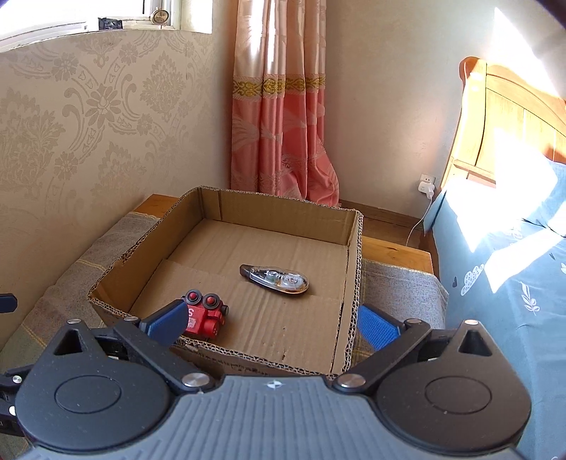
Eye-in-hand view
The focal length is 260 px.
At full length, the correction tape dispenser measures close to 0.087 m.
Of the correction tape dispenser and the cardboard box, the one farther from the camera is the cardboard box.
